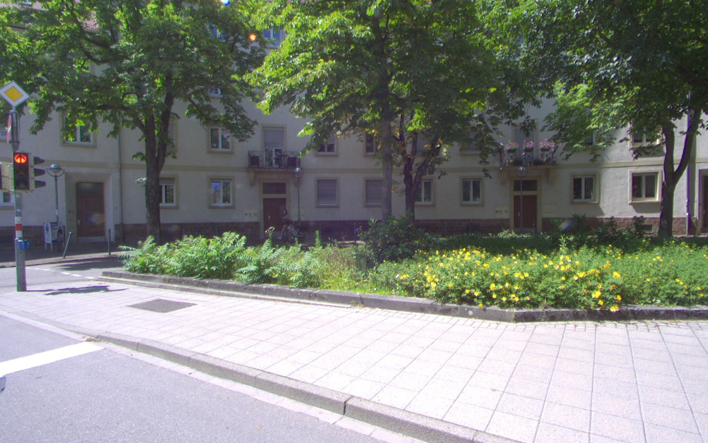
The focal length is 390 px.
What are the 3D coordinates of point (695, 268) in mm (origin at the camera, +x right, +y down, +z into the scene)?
(4710, 618, 5411)

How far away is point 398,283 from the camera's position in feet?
20.5

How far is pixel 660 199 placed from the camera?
21.8 metres

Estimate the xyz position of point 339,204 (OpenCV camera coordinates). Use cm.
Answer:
(-88, -101, 2409)

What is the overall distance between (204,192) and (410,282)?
61.8 ft

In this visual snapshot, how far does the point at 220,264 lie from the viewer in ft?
27.7

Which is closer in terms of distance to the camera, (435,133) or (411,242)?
(411,242)

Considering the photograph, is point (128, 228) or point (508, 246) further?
point (128, 228)

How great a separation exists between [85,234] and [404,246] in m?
19.9

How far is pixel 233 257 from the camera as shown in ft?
28.0

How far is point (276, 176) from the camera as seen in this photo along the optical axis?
23324 millimetres

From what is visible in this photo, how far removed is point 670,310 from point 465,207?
19836 millimetres

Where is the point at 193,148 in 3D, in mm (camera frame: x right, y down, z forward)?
(-9043, -3949, 21906)

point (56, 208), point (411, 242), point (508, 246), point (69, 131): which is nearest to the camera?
point (411, 242)

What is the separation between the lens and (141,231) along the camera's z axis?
68.4ft

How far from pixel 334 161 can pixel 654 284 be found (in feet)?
66.0

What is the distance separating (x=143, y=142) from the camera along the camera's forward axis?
68.6 feet

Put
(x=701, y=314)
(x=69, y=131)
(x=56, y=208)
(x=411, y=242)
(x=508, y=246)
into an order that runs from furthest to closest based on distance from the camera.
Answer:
1. (x=56, y=208)
2. (x=69, y=131)
3. (x=508, y=246)
4. (x=411, y=242)
5. (x=701, y=314)

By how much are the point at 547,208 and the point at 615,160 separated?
173 inches

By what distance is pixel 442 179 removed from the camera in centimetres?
2435

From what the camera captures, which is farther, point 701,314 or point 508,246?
point 508,246

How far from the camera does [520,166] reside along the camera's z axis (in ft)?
75.1

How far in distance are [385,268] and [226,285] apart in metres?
3.21
